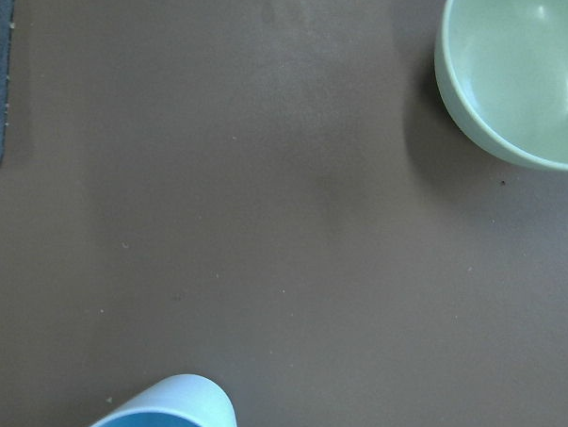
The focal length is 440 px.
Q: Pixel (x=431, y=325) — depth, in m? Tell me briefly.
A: 0.263 m, roughly.
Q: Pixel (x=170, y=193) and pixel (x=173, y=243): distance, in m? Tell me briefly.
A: About 0.030 m, straight-line.
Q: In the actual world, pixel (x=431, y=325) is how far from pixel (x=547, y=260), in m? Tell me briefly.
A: 0.084 m
